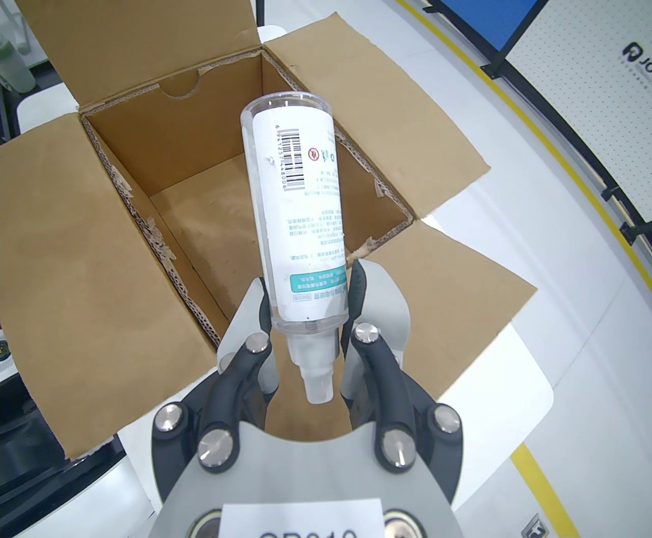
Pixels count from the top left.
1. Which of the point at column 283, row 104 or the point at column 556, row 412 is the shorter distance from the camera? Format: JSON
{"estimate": "point at column 283, row 104"}
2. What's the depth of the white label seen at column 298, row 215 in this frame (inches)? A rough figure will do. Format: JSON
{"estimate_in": 4}
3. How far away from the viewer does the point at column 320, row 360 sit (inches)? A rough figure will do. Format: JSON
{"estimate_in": 5}
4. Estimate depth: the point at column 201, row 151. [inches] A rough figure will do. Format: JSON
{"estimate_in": 15}
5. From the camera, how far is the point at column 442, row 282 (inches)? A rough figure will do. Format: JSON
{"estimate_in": 8}
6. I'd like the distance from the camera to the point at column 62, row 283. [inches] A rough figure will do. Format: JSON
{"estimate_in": 7}
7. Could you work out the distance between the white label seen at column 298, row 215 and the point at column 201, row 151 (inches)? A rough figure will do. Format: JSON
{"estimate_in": 15}
